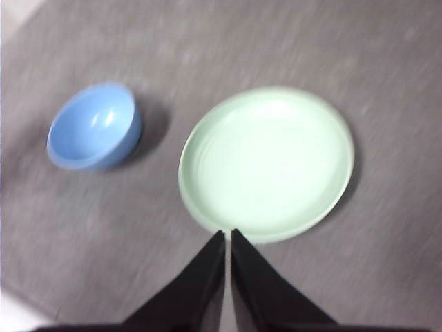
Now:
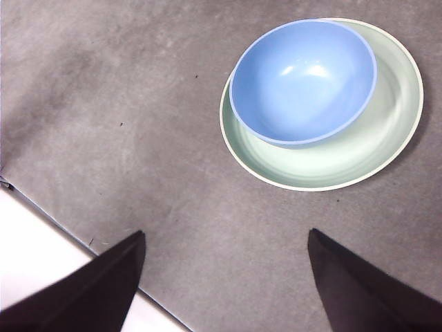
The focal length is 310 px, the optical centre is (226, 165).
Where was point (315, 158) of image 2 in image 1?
[269, 208]
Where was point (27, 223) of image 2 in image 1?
out of view
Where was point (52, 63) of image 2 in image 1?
[18, 139]
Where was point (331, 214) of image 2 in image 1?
[288, 260]
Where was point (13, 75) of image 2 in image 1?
out of view
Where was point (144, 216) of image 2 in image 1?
[111, 283]
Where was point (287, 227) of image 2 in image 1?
hidden
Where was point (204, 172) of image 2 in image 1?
[168, 232]
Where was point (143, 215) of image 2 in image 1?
[110, 281]
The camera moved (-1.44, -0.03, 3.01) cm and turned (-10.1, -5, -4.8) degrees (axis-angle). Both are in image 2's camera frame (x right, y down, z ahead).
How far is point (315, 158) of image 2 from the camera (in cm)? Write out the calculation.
Same point in image 1: (269, 208)
Lens distortion: small
With the camera's turn undone = (269, 208) rotated by (10.1, 5, 4.8) degrees = (295, 158)
Parallax in x = 295 − 315 = -20 px
Pixels from centre = 295 − 226 = 69 px
Depth = (focal length × move right − pixels from centre × move ahead) / parallax = (310 × (-1.44) − 69 × 3.01) / (-20) = (-446.4 − 207.69) / (-20) = -654.09 / (-20) = 32.7 cm
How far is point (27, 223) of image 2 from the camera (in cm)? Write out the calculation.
Same point in image 1: out of view, so can't triangulate
Depth ≈ 41.9 cm
